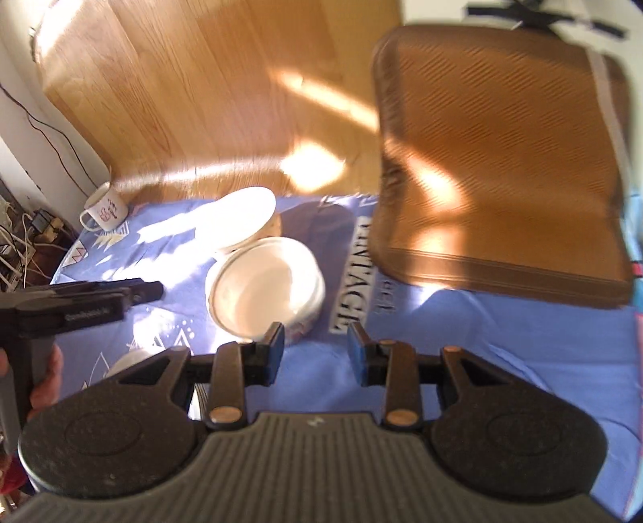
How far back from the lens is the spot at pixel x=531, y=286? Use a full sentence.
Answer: The distance between the lens and the spot at pixel x=531, y=286 is 10.1 inches.
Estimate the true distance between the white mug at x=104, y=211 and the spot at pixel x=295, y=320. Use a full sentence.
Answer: The Euclidean distance from the white mug at x=104, y=211 to the spot at pixel x=295, y=320 measures 22.4 inches.
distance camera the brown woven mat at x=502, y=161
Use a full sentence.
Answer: The brown woven mat at x=502, y=161 lies at roughly 12.5 inches from the camera.
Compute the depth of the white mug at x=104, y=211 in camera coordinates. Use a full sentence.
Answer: The z-distance from the camera to the white mug at x=104, y=211 is 22.0 inches.
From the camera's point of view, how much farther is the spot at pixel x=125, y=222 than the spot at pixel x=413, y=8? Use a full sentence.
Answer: The spot at pixel x=125, y=222 is more remote from the camera than the spot at pixel x=413, y=8 by 13.8 inches.
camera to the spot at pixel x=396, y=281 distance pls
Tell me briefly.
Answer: The depth of the spot at pixel x=396, y=281 is 12.6 inches.
